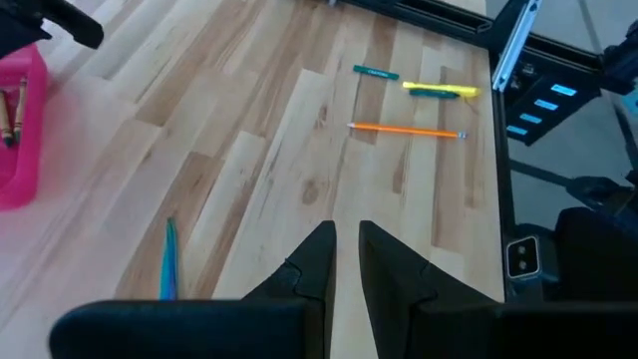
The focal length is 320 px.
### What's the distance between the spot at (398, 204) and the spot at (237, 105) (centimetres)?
24.9

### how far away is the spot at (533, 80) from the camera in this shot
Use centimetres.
64.0

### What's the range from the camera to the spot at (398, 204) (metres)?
0.408

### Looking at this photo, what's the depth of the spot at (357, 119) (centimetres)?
46.5

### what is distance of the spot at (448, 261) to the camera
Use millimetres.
384

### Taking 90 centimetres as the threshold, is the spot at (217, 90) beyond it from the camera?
No

